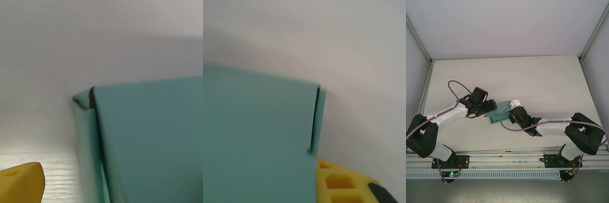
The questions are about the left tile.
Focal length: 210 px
For a straight-on approach to the paper box at [191, 144], what lateral and vertical repositioning does the gripper need first? Roughly is fine. Write numbers in words.
Three centimetres to the right, zero centimetres up
